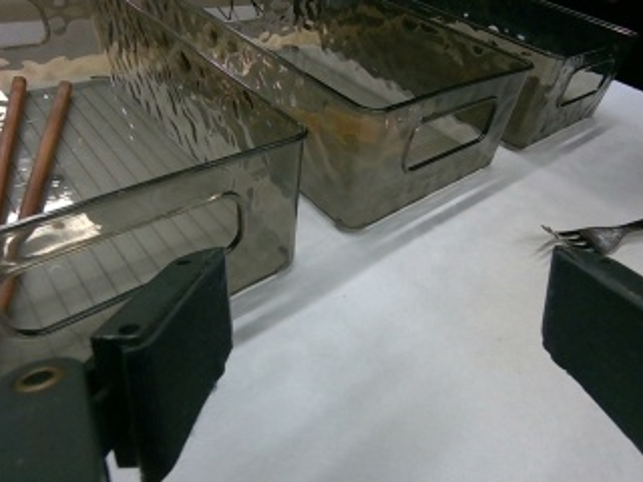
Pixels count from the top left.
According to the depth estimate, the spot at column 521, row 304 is 22.1 cm from the camera.
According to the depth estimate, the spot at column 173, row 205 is 15.4 cm from the camera.
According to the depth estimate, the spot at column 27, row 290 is 20.1 cm from the camera.
